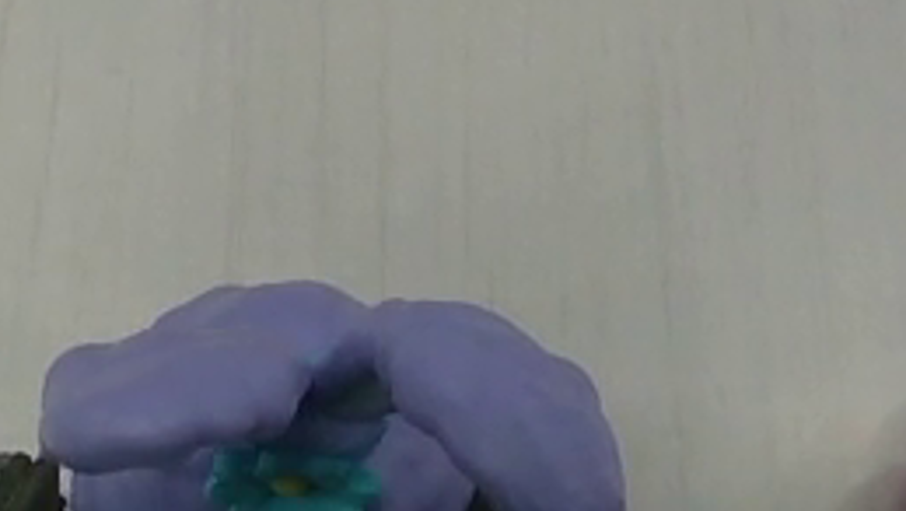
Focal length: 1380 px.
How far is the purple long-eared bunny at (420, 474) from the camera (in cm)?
11.0
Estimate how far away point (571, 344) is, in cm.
17.5
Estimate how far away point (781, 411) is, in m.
0.173
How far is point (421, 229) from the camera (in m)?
0.179
